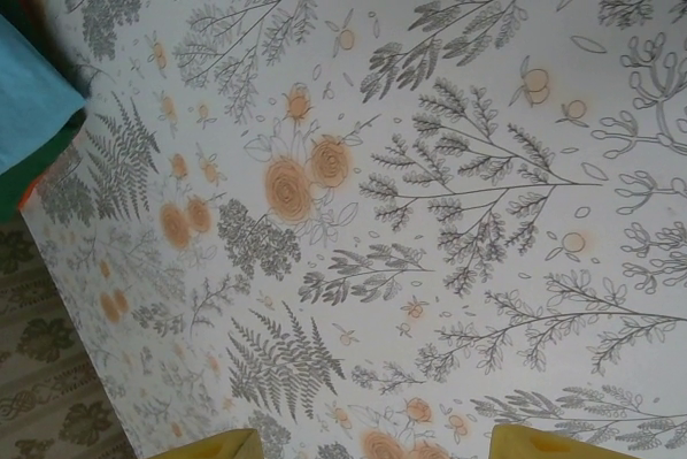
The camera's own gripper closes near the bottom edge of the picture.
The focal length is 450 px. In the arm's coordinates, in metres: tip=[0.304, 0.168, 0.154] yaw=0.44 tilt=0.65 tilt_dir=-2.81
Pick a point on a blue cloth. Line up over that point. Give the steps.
Blue cloth: at (39, 100)
Going straight down, the gripper lands at: (564, 260)
Error right in the image: about -0.407 m
Error up in the image: about 0.074 m
Image right, in the arm's axes = (cos(yaw), sin(yaw)) = (cos(0.44), sin(0.44)) = (0.905, 0.426)
Image up, in the arm's axes = (-sin(yaw), cos(yaw)) = (-0.426, 0.905)
Move = error right * image right + error up * image up = -0.407 * (0.905, 0.426) + 0.074 * (-0.426, 0.905) = (-0.400, -0.106) m
New position = tip + move = (0.304, 0.168) + (-0.400, -0.106) = (-0.096, 0.062) m
Distance to move = sqrt((-0.400)^2 + (-0.106)^2) = 0.414 m
Lined up already (within 0.02 m)? 0.414 >= 0.02, so no
